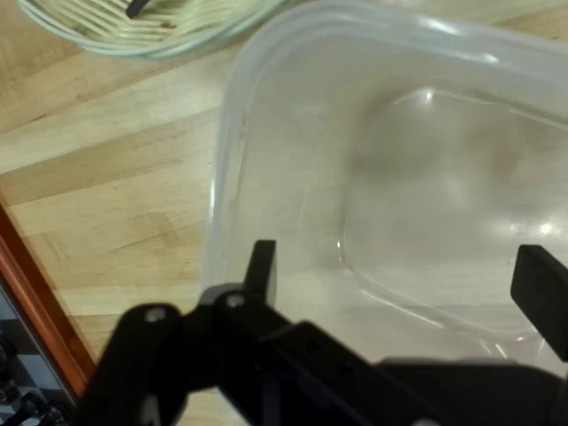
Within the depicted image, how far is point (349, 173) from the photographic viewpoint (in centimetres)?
22.3

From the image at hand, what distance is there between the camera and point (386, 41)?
0.189 metres

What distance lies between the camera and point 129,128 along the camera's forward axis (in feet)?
0.899

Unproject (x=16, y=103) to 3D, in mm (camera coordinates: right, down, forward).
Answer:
(-180, -74, 309)

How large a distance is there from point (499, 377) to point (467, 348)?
0.168m

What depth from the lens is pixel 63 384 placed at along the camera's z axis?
1.349 feet

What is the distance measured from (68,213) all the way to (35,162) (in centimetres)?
4.3

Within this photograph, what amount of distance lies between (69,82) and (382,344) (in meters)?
0.252

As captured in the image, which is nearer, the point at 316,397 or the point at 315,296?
the point at 316,397

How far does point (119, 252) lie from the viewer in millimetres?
329

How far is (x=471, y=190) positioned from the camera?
201mm

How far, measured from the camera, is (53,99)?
0.957 feet

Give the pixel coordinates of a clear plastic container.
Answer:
(442, 177)

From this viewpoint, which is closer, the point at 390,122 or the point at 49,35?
the point at 390,122

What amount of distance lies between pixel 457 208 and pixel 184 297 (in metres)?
0.203

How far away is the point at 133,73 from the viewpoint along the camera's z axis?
25.5 cm

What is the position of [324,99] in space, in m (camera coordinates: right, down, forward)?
(0.020, -0.056, 0.212)

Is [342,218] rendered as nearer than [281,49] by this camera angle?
No
